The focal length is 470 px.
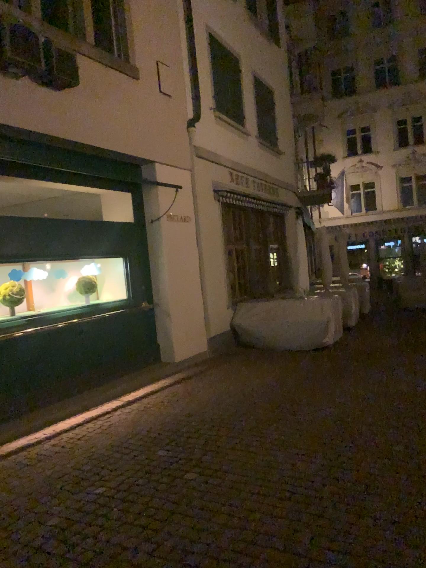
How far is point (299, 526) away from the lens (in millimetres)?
2857

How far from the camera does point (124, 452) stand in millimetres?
4121

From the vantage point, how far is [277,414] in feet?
16.2

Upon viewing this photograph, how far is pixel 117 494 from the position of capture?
11.1 ft

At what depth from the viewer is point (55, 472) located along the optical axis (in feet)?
12.4

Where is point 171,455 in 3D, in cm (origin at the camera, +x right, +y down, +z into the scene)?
(-35, 150, 402)

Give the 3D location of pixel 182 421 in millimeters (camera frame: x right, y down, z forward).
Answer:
(-308, 1471, 4852)

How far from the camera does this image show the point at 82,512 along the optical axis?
3.16m

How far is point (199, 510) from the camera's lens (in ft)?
10.1

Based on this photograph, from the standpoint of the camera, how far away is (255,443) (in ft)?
13.7

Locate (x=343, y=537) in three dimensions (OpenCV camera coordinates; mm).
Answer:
(760, 1494, 2734)

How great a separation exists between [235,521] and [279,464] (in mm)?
890

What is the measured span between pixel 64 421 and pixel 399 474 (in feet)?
10.6

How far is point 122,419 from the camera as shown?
4973 mm
